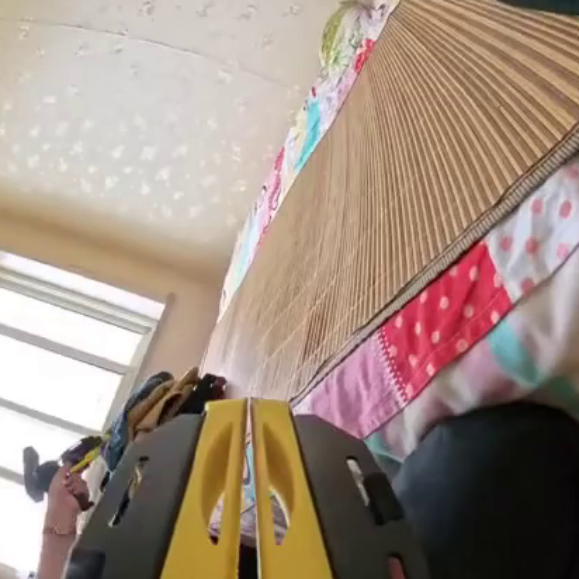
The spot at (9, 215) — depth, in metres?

Approximately 2.203 m.

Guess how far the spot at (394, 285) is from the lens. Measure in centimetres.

I'd estimate 30.6 cm.

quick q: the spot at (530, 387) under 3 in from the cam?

no

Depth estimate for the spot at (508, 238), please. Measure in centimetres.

Maybe 21.2 cm.

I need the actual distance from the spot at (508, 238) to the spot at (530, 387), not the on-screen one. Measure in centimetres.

Around 8.4 cm, point to point.

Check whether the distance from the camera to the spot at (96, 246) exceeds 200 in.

no

